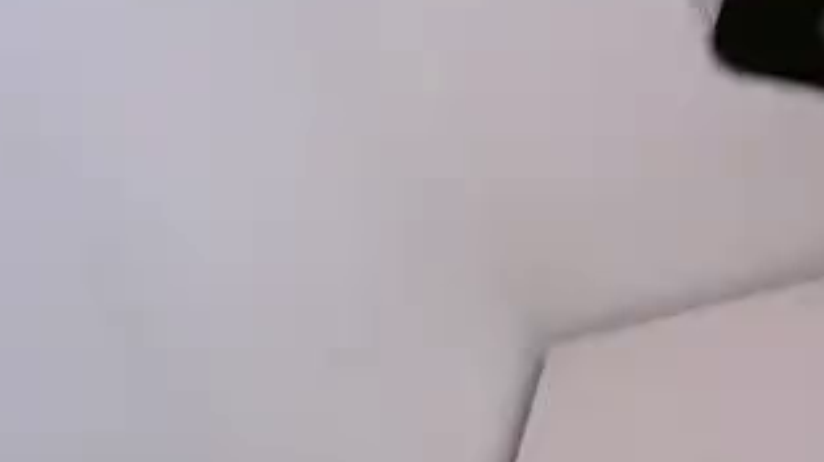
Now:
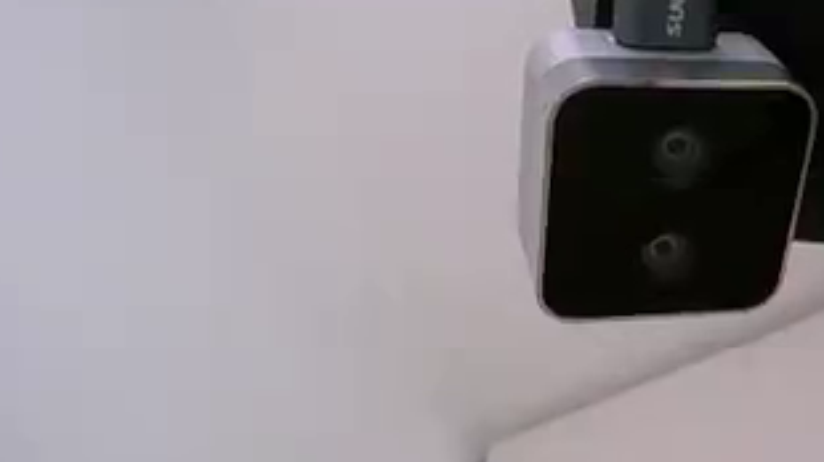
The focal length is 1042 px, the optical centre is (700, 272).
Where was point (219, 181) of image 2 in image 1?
[324, 47]
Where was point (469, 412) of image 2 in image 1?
[532, 310]
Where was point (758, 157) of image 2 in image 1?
moved
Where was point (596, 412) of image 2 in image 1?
[656, 327]
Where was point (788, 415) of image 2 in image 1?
out of view
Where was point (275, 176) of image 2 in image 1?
[376, 51]
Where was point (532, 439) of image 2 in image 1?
[591, 344]
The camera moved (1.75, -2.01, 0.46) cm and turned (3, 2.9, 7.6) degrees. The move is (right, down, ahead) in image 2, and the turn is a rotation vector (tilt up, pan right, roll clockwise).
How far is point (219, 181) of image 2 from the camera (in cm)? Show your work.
In image 1: (324, 47)
Lens distortion: small
Without the rotation = (324, 47) rotated by (-3, -2.9, -7.6) degrees = (244, 155)
Parallax in y = 155 - 181 = -26 px
Pixels from centre = 155 - 272 = -117 px
Depth = (focal length * move down - pixels from centre * move ahead) / parallax = (1042 * (-2.01) - (-117) * 0.46) / (-26) = (-2094.42 - (-53.82)) / (-26) = -2040.6 / (-26) = 78.5 cm
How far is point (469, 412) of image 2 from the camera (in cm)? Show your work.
In image 1: (532, 310)
Lens distortion: small
Without the rotation = (532, 310) rotated by (-3, -2.9, -7.6) degrees = (487, 391)
Parallax in y = 391 - 412 = -21 px
Pixels from centre = 391 - 272 = 119 px
Depth = (focal length * move down - pixels from centre * move ahead) / parallax = (1042 * (-2.01) - 119 * 0.46) / (-21) = (-2094.42 - 54.74) / (-21) = -2149.16 / (-21) = 102.3 cm
